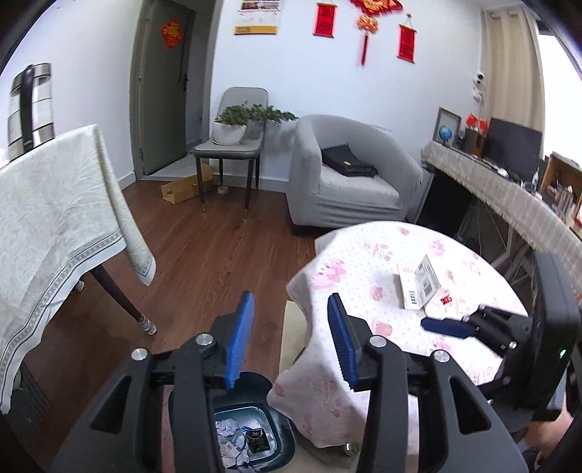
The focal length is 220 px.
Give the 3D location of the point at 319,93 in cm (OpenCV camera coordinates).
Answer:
(21.2, -104.9, 133.5)

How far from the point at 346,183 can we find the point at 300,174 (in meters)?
0.248

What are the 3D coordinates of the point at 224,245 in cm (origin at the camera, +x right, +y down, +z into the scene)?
(-34.9, 2.2, 116.5)

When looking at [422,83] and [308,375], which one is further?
[422,83]

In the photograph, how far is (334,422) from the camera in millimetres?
190

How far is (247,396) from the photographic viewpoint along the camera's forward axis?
0.487 meters

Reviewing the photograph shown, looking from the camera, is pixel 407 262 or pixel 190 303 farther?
pixel 190 303

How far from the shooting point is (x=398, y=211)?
1169 mm

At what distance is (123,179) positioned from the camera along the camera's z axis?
5.366ft

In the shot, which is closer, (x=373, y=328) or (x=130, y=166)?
(x=373, y=328)

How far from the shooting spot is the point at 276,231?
1327 millimetres

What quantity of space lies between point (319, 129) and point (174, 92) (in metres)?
1.858

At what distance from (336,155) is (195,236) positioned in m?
0.979

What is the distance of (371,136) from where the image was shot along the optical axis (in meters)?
1.315

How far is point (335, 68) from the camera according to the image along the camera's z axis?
121.1cm

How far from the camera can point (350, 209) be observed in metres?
1.137

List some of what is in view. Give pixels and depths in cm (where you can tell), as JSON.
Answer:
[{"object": "black tissue pack", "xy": [257, 439]}, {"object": "pale green cloth", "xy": [47, 218]}, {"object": "monitor", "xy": [509, 153]}, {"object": "grey armchair", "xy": [349, 178], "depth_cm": 117.3}, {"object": "dark teal trash bin", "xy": [280, 426], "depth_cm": 47.2}, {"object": "pink-flowered tablecloth", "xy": [357, 262], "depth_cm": 34.1}]

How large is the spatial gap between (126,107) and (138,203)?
978mm
